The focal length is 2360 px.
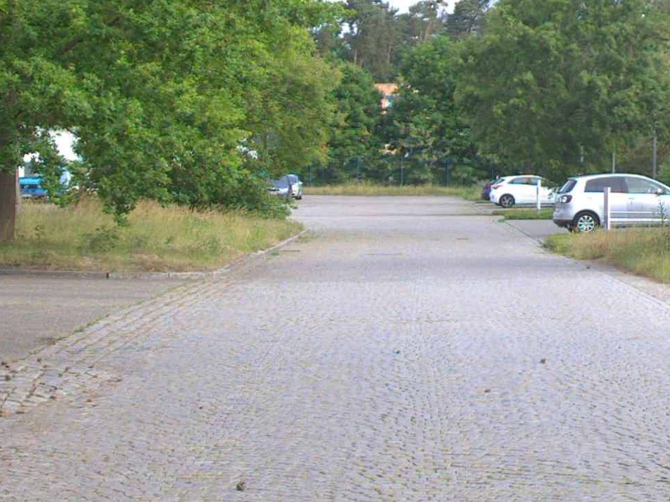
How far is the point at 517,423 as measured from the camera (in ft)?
46.7

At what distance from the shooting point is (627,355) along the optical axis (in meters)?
19.5

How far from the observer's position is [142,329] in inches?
911

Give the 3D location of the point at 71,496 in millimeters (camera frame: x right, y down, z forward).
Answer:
(-1253, 1162, 11297)

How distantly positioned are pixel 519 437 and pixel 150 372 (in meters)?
5.25

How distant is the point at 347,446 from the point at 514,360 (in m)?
5.92

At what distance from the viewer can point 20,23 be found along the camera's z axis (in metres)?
37.1

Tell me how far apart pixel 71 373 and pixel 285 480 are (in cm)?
575

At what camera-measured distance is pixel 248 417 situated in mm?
14800

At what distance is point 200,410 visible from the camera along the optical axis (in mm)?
15295

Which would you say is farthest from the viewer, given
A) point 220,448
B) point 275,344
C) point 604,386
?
point 275,344

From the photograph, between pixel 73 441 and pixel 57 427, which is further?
pixel 57 427

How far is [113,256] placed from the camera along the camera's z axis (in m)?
36.0

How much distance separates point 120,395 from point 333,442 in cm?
321

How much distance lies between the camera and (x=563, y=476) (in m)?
12.0

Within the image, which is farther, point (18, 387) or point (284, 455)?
point (18, 387)

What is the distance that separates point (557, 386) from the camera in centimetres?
1675

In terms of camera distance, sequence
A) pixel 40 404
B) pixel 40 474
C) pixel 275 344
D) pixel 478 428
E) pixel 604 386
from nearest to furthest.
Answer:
pixel 40 474, pixel 478 428, pixel 40 404, pixel 604 386, pixel 275 344

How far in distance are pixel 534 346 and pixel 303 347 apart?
6.48 feet

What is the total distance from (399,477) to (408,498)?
0.71 meters

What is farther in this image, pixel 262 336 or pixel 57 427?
pixel 262 336

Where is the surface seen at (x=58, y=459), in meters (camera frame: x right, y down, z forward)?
(-1.46, 1.10, 12.63)

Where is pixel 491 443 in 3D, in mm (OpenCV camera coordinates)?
(884, 1083, 13305)
